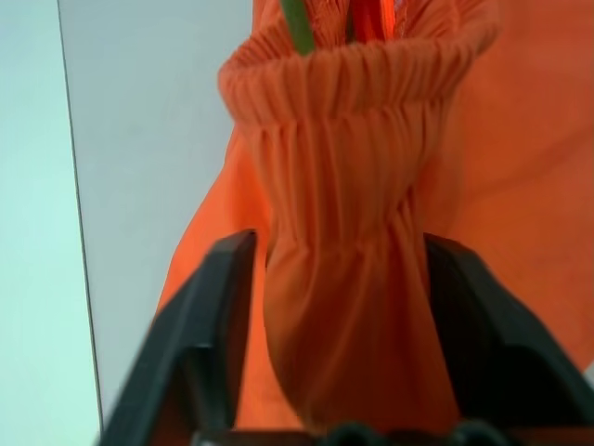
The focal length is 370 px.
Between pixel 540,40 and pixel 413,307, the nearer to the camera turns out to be pixel 413,307.
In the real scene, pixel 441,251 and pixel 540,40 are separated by 17 cm, point to point.
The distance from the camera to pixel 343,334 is 7 cm.
